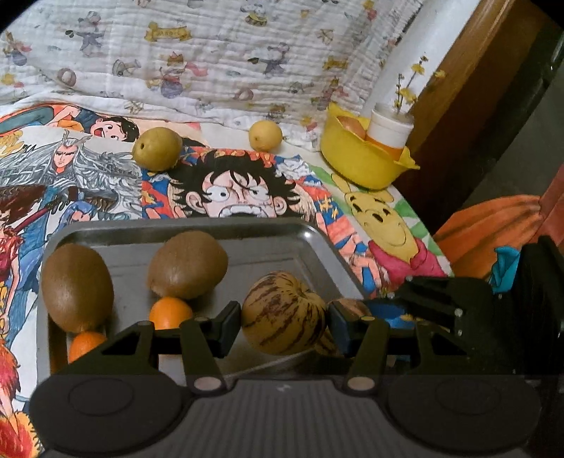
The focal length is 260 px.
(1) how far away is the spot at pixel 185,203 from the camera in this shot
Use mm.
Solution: 276
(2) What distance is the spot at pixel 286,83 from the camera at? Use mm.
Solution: 410
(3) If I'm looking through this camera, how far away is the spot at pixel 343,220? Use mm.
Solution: 355
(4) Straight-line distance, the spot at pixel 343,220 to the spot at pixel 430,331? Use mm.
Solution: 276
